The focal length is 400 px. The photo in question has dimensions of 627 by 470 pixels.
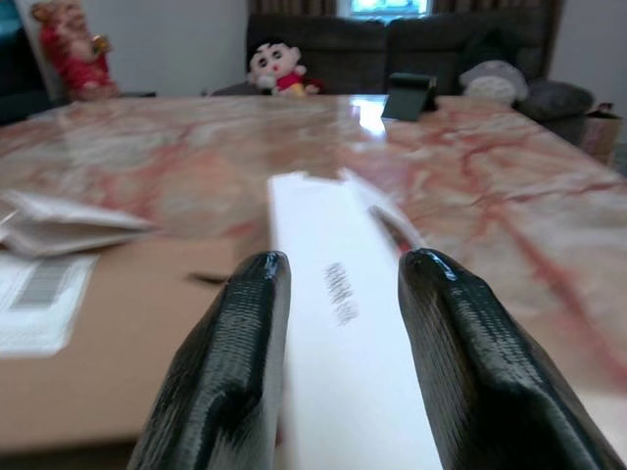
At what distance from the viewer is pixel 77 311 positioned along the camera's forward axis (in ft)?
0.625

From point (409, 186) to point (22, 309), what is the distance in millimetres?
321

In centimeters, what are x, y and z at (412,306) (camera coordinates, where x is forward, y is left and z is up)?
(8.9, -2.1, -1.6)

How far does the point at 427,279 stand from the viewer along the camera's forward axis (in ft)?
0.264

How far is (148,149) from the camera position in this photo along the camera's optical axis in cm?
52.8

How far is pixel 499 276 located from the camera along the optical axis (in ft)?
0.844

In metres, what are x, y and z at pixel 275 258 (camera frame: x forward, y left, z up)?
(0.092, 0.009, -0.005)

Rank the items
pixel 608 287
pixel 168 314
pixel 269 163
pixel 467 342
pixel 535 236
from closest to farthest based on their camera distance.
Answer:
pixel 467 342, pixel 168 314, pixel 608 287, pixel 535 236, pixel 269 163

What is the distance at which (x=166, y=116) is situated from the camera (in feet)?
2.375

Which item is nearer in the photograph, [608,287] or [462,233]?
[608,287]

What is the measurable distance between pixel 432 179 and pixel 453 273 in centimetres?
35.0

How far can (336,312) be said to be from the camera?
0.551 ft

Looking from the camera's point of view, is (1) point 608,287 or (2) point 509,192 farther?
(2) point 509,192

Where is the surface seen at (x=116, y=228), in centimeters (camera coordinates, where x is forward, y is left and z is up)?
(26.2, 13.2, 0.4)

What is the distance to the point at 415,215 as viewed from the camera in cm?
33.6

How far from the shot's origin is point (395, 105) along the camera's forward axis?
2.154 feet

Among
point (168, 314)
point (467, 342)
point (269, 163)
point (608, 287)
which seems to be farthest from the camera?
point (269, 163)

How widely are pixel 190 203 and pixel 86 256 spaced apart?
135 millimetres

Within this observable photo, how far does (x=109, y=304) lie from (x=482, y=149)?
1.491 feet

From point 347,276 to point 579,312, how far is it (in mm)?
139

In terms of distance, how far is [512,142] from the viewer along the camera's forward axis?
52.4 cm

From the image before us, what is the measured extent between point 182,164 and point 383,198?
0.244 metres
